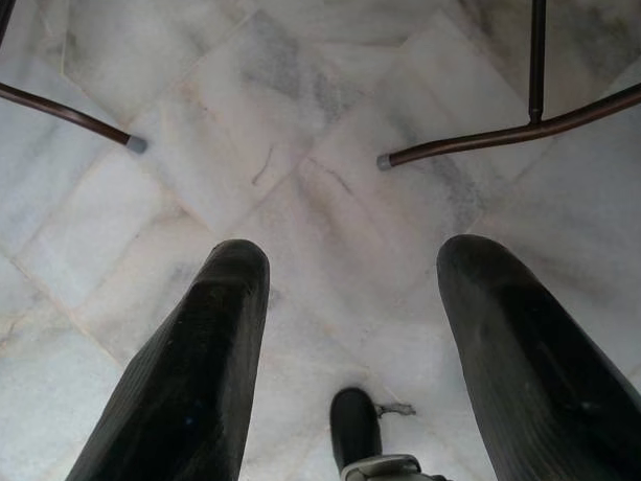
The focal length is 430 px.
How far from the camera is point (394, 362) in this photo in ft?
2.149

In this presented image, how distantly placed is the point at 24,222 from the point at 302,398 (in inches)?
21.85

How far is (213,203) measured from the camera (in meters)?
0.723

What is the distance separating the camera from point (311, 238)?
27.68 inches

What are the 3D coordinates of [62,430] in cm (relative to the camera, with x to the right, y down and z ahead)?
(-39.7, 29.2, 66.1)

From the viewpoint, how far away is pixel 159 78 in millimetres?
782

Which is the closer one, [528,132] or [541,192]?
[528,132]

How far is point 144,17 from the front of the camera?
2.689 ft

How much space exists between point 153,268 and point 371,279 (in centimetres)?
35.7

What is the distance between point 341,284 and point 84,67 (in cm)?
62.5

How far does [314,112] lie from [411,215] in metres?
0.250

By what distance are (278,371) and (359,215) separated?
0.916 feet

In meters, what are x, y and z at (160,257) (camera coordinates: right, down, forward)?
(-0.262, 0.029, 0.706)

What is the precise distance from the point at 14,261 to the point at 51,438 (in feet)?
0.958

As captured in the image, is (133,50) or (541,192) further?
(133,50)

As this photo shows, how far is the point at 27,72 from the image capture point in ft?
2.628

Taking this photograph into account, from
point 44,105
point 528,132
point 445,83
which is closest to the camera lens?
point 528,132

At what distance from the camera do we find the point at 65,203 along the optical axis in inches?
28.95

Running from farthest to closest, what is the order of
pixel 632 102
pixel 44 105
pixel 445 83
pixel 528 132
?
pixel 445 83 > pixel 44 105 > pixel 528 132 > pixel 632 102

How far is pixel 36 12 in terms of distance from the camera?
2.744ft

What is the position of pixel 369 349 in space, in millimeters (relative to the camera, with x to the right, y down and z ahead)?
(77, 170, 661)

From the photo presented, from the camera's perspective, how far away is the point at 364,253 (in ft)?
2.277

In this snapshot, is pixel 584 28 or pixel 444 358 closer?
pixel 444 358
